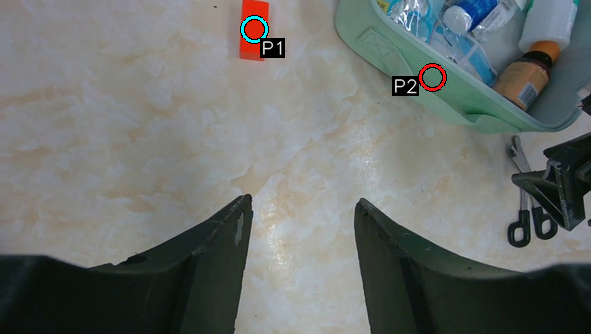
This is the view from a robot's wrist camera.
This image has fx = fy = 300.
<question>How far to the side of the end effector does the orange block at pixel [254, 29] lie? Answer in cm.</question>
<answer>4.4 centimeters to the left</answer>
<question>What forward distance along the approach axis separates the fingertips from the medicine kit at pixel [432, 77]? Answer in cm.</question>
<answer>Approx. 16.9 centimeters</answer>
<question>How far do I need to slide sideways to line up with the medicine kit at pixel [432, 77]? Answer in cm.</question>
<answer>12.6 centimeters to the right</answer>
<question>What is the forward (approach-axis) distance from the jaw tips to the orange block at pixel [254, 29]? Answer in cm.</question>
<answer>Approx. 20.5 centimeters</answer>
